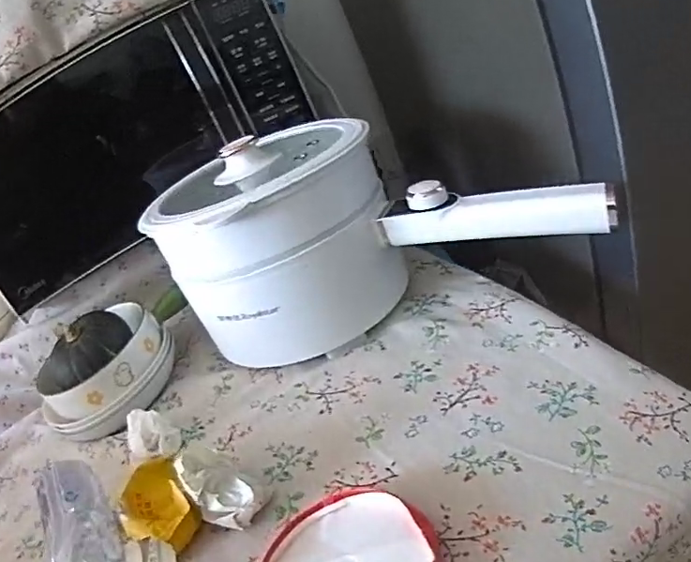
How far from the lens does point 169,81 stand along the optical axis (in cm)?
63.0

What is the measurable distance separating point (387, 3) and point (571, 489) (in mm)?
680

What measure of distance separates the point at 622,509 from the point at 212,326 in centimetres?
39.6

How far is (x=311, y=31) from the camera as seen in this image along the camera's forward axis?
92.3cm

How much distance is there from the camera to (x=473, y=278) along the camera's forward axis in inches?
22.62

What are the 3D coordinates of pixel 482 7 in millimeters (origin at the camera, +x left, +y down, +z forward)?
(-136, -293, 545)

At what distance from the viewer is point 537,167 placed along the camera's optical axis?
605 mm

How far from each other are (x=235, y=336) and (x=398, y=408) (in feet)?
0.572

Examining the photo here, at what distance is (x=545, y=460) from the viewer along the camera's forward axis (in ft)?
1.148

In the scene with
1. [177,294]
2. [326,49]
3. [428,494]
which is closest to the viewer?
[428,494]

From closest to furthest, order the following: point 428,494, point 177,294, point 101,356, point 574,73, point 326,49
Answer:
1. point 428,494
2. point 574,73
3. point 101,356
4. point 177,294
5. point 326,49

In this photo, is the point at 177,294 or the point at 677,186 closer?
the point at 677,186

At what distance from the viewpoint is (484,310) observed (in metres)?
0.522

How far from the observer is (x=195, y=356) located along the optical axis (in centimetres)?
63.8

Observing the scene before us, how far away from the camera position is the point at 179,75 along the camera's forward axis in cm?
63.1

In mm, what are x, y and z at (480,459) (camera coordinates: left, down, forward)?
(-92, 118, 371)

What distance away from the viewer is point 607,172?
1.594ft

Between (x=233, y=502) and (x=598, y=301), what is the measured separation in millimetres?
445

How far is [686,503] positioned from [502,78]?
1.514ft

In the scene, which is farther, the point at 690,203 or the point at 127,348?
the point at 127,348

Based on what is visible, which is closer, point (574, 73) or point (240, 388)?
point (574, 73)

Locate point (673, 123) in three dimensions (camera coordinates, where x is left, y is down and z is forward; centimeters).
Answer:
(-29.0, -16.3, 45.6)

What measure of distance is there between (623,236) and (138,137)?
0.533 m
